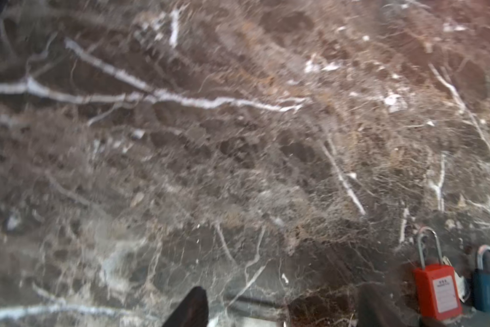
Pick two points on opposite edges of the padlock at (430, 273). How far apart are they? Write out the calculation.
Physical size ~ 4.3 cm
Opposite edges: (414, 277), (453, 269)
Apparent size = sqrt((453 - 414)**2 + (277 - 269)**2) = 40 px
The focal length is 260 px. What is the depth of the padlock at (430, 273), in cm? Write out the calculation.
Distance = focal length * physical size / apparent size = 260 * 4.3 / 40 = 27.9 cm
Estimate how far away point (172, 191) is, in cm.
23.1
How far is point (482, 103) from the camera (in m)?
0.382
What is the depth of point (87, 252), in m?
0.203
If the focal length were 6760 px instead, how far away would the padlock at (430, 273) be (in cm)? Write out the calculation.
Distance = focal length * physical size / apparent size = 6760 * 4.3 / 40 = 726.7 cm
